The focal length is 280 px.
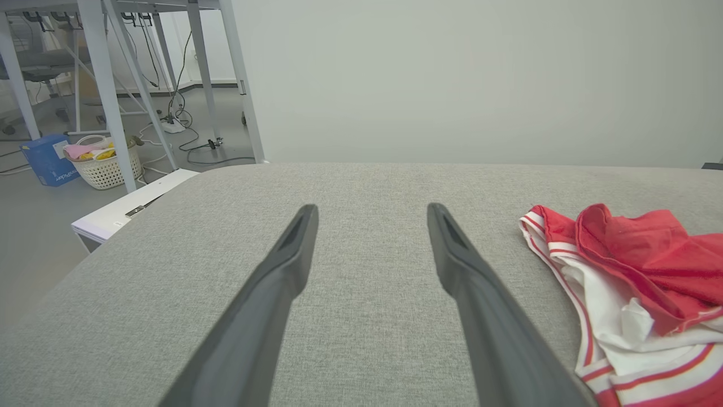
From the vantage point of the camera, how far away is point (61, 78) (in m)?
1.89

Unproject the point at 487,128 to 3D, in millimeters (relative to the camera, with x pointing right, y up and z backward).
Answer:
(302, 155, -657)

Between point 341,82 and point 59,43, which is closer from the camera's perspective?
point 341,82

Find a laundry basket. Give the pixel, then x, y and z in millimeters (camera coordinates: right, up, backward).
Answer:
(107, 167), at (-1101, 110, -1152)

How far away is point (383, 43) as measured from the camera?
0.59m

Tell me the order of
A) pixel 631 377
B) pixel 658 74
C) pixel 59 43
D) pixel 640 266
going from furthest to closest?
pixel 59 43
pixel 658 74
pixel 640 266
pixel 631 377

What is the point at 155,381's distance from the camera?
18.8cm

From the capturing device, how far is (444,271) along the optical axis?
8.5 cm

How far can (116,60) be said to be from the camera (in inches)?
90.14

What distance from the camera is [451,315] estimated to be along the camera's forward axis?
222mm

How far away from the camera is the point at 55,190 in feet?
4.08

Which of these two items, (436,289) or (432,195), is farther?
(432,195)

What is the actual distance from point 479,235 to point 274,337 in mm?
275

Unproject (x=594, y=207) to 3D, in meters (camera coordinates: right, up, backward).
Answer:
(0.212, -0.013, -0.246)

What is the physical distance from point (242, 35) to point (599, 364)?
2.526 ft

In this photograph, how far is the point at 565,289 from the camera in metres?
0.23

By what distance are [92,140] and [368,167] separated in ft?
5.18

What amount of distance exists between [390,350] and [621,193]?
395mm
